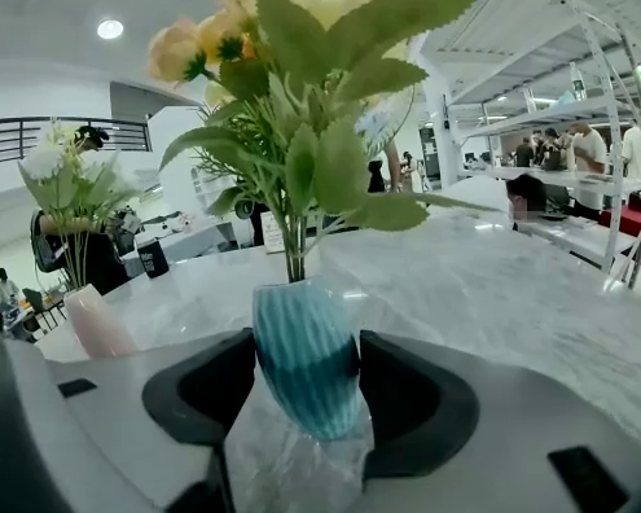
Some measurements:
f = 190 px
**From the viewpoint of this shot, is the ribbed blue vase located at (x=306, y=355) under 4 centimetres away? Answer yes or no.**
no

